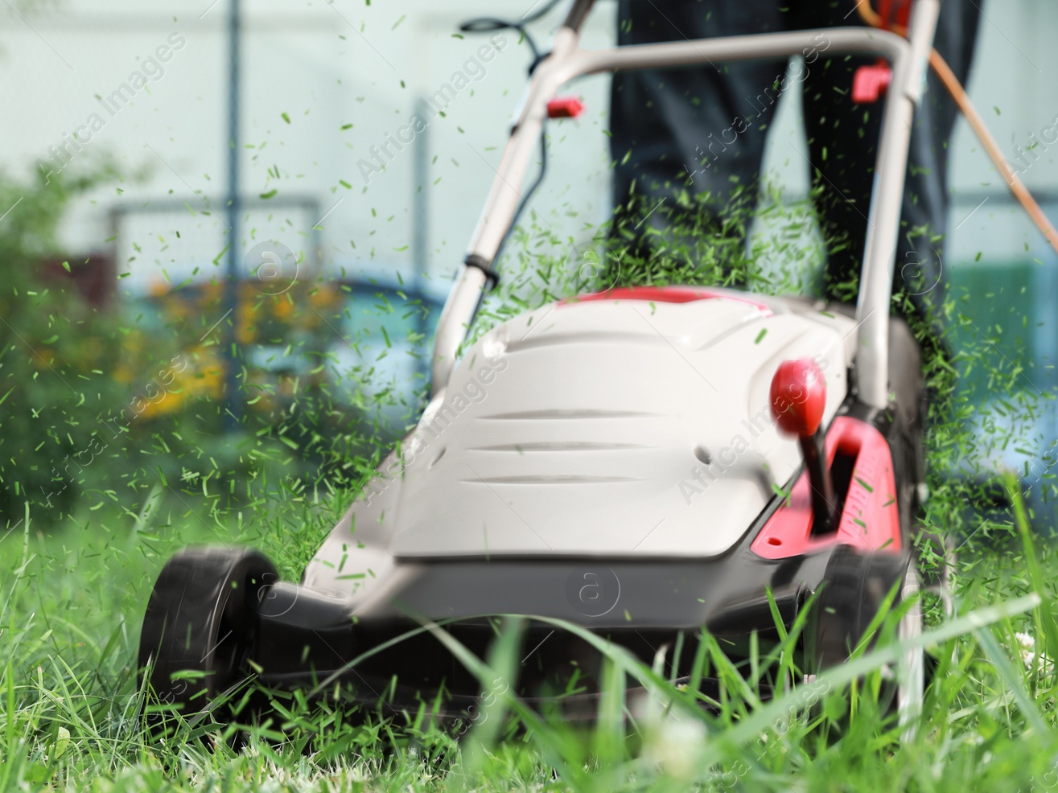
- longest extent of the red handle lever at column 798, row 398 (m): 0.05
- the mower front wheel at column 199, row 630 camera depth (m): 1.10
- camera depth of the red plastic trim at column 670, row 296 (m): 1.28
